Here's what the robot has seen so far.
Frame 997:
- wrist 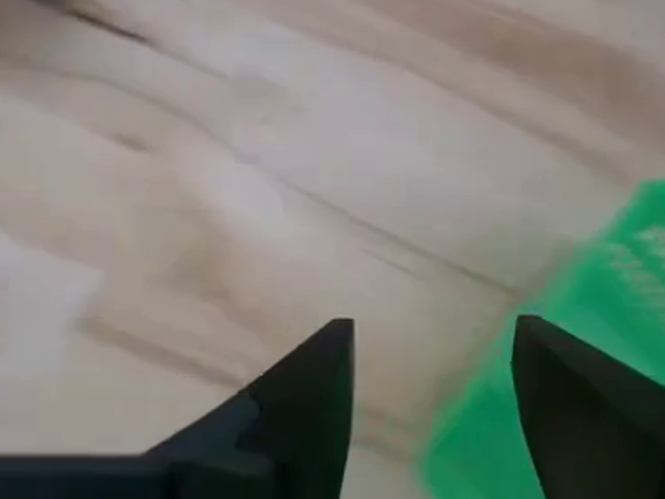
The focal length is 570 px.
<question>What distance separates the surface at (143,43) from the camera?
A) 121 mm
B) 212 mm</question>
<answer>B</answer>
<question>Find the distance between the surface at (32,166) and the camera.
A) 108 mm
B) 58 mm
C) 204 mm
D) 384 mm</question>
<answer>C</answer>
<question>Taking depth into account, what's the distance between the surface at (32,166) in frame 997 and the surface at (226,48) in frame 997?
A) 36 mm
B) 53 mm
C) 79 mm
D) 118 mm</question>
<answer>C</answer>
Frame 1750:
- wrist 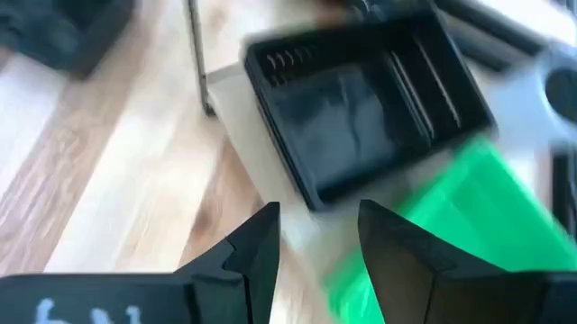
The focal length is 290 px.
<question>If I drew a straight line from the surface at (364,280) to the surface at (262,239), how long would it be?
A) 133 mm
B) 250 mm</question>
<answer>A</answer>
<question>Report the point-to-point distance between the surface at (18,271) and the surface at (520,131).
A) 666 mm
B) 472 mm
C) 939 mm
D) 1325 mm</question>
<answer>B</answer>
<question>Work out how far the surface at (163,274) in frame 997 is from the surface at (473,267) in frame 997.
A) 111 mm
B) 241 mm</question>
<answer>A</answer>
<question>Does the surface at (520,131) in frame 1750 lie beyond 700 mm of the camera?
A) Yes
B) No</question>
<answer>B</answer>
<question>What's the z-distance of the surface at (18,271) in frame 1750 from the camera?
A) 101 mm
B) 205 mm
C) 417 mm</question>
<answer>B</answer>
